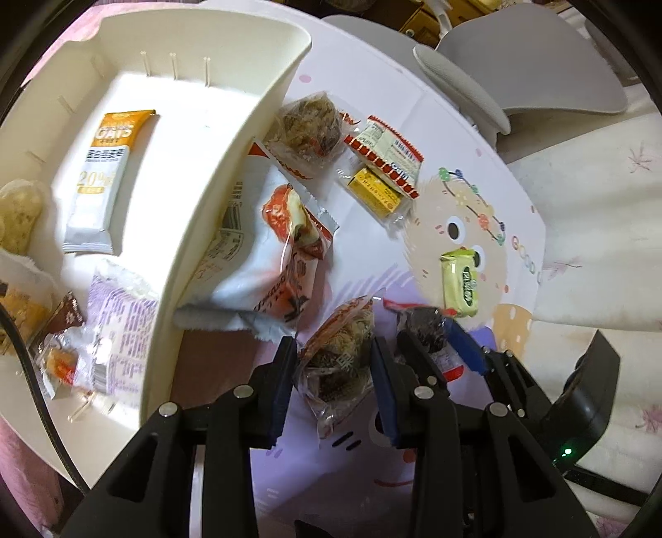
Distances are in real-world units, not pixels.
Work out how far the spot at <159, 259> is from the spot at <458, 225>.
0.277 m
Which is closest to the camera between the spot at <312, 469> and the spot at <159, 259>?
The spot at <159, 259>
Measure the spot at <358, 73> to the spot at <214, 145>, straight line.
0.180 m
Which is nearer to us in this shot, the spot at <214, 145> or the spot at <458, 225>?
The spot at <214, 145>
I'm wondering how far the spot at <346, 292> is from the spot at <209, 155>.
0.154 m
